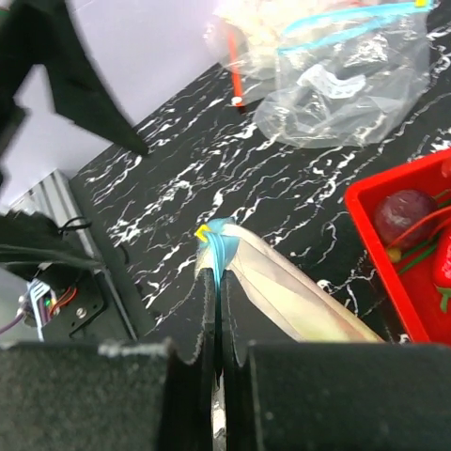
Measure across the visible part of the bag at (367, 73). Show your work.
Real size ≈ 21.6 cm
Opposite edges: (277, 77), (428, 71)
Size in the image = √((428 - 277)² + (77 - 71)²) = 151 px
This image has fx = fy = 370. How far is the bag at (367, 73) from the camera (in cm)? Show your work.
Distance = focal length · real size / size in the image = 370 · 21.6 / 151 = 52.9 cm
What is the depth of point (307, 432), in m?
0.029
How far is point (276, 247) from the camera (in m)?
0.476
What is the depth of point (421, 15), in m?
0.468
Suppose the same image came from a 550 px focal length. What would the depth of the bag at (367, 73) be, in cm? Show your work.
Distance = focal length · real size / size in the image = 550 · 21.6 / 151 = 78.7 cm
